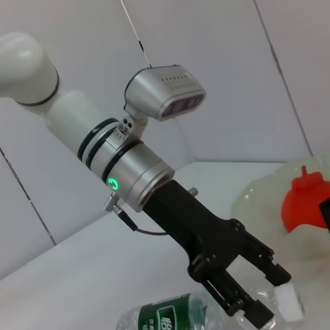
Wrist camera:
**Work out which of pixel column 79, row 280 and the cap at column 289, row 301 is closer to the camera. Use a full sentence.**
Checking pixel column 79, row 280 against the cap at column 289, row 301, the one with less depth is the cap at column 289, row 301.

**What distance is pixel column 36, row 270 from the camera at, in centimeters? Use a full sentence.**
Pixel column 36, row 270 sits 83.6 centimeters from the camera.

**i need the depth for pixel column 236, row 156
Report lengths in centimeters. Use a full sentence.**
The estimated depth of pixel column 236, row 156 from the camera is 91.7 centimeters.

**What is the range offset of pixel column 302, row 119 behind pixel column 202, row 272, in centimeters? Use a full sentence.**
Pixel column 302, row 119 sits deeper in the scene than pixel column 202, row 272, by 35.5 centimeters.

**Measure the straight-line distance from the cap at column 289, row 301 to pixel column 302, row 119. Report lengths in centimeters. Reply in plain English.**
Straight-line distance, the cap at column 289, row 301 to pixel column 302, row 119: 40.9 centimeters.

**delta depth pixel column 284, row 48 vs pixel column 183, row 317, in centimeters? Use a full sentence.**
Seen from the camera, pixel column 284, row 48 lies further off than pixel column 183, row 317 by about 27.1 centimeters.

